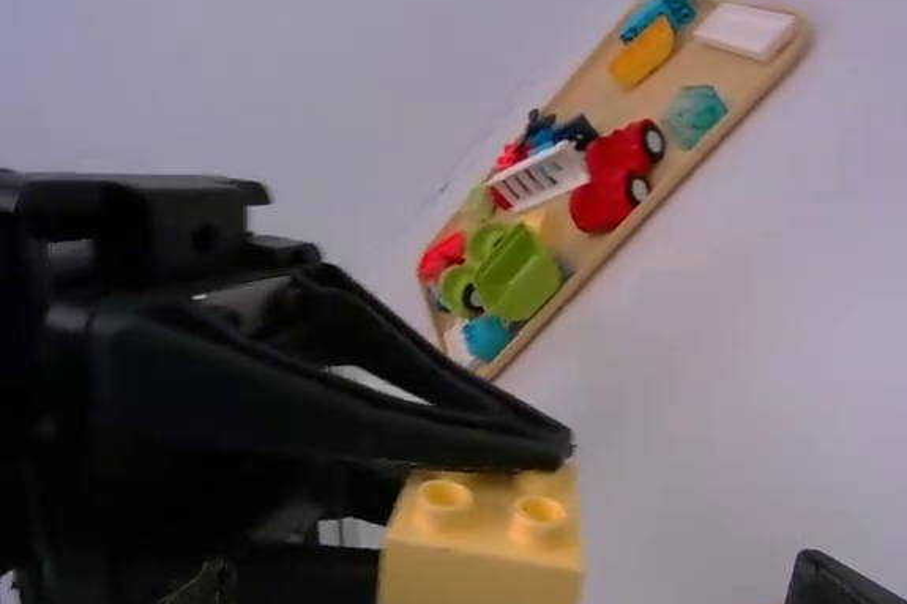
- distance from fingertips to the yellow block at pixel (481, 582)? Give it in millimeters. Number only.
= 6
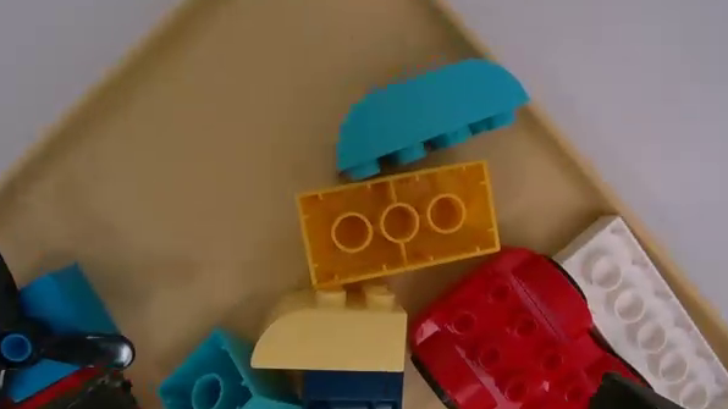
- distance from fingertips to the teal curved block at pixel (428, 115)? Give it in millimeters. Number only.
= 92
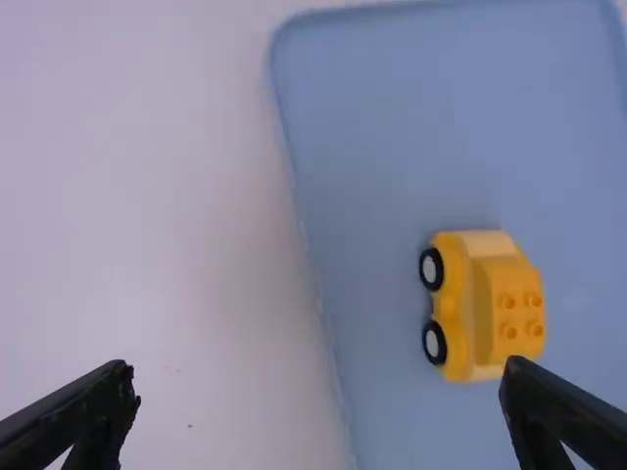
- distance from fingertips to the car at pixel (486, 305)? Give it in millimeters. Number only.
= 153
